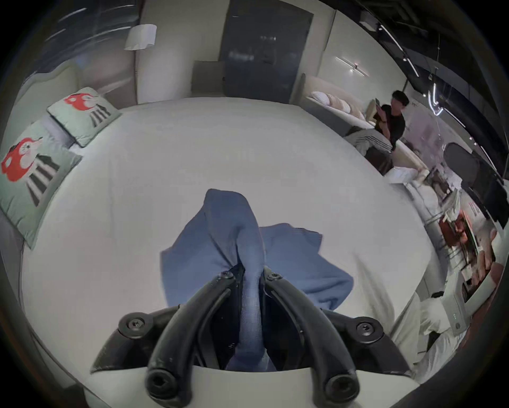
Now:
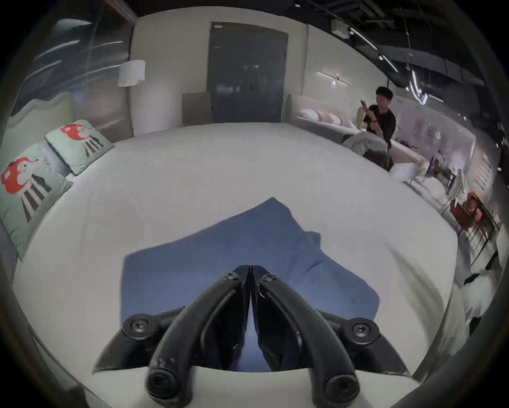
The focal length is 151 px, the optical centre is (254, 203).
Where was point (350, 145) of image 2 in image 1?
[355, 141]
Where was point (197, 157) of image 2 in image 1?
[214, 141]
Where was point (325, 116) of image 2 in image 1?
[336, 102]
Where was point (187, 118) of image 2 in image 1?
[195, 86]
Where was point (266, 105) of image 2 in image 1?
[278, 80]
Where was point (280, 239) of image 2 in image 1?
[288, 234]
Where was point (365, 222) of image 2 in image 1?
[351, 227]
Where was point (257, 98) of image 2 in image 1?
[269, 72]
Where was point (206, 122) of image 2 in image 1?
[215, 91]
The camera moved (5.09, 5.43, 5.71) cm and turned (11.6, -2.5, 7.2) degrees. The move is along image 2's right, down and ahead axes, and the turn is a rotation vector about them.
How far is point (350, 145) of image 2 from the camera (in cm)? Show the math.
Same point in image 1: (355, 141)
Lens distortion: too large to triangulate
Estimated depth ≈ 122.8 cm
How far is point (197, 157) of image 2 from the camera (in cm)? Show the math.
Same point in image 1: (214, 141)
Lens distortion: too large to triangulate
Estimated depth ≈ 45.0 cm
